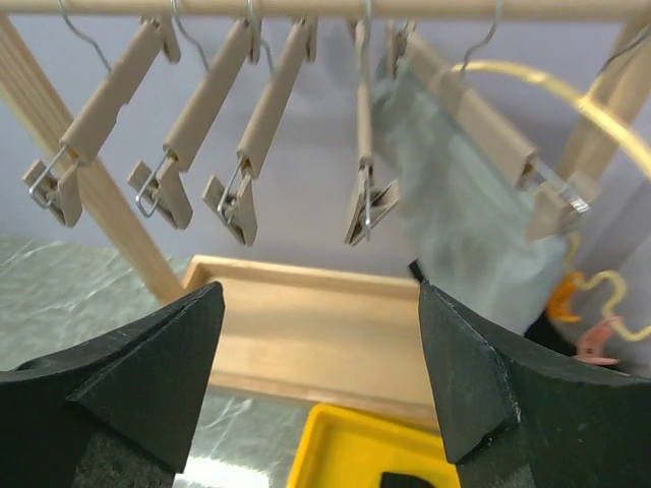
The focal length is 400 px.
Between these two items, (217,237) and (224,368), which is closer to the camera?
(224,368)

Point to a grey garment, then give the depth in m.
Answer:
(448,214), 0.387 m

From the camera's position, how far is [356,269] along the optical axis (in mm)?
777

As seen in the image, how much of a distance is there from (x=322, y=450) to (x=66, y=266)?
2.214ft

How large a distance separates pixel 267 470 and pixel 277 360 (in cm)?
16.9

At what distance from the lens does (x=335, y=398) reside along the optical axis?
23.66 inches

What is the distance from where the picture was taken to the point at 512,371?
0.072m

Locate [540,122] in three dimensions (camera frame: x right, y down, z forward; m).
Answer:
(0.249, -0.143, 0.476)

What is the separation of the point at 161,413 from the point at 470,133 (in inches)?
11.20

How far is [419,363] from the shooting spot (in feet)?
2.202

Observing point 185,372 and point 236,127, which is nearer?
point 185,372

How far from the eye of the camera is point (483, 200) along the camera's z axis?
33.1 cm

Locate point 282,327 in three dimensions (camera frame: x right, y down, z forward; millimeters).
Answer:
(-93, 157, 730)

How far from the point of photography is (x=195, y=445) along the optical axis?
61.9 centimetres

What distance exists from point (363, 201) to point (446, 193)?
165mm

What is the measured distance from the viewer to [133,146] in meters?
0.647

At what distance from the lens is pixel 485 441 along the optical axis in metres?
0.083

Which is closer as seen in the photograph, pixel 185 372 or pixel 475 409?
pixel 475 409
